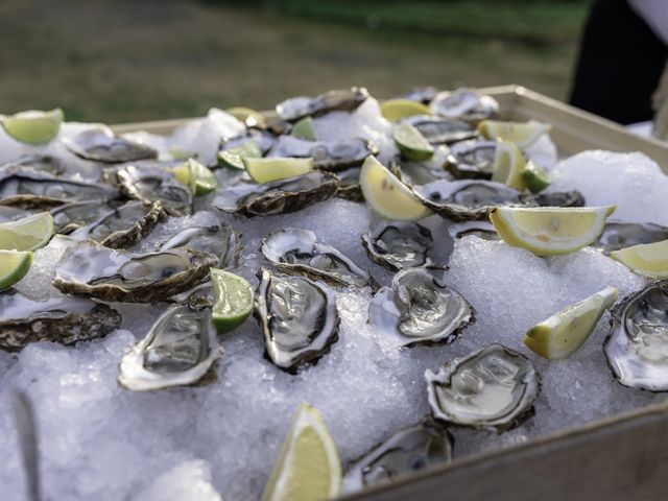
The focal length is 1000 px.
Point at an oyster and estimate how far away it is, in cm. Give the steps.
Pixel: (128, 271)
Edges: (55, 273), (216, 263)
Apparent size = √((216 − 55)² + (273 − 263)²) = 161 px
Physical size ≈ 10.0 cm
Depth = focal length × physical size ÷ apparent size = 1000 × 10.0 ÷ 161 = 62.1 cm
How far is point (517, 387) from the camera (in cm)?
56.8
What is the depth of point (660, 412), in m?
0.503
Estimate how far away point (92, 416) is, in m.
0.548
